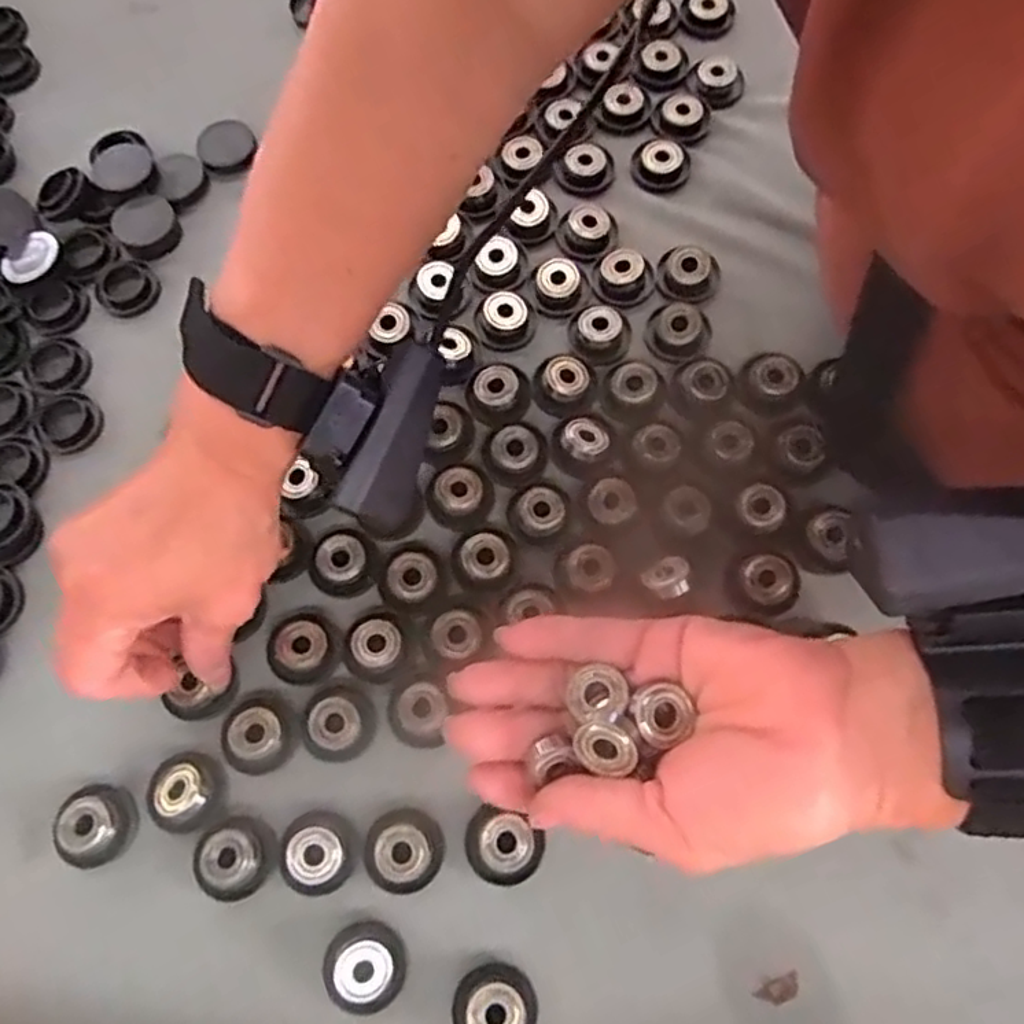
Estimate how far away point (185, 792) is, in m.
0.329
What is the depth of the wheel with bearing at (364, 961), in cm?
31.2
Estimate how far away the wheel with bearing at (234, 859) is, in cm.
32.5
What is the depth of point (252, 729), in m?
0.336
